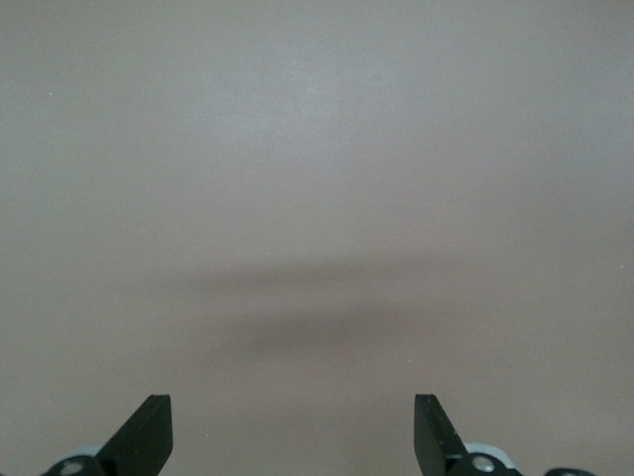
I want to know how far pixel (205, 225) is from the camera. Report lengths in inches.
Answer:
approximately 22.9 in
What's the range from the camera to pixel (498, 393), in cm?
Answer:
approximately 64.2 cm
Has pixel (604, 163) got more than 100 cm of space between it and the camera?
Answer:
no
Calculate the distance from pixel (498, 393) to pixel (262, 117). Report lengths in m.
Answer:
approximately 0.551 m
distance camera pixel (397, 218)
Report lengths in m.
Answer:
approximately 0.589 m
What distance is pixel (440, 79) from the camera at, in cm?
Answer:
approximately 55.8 cm
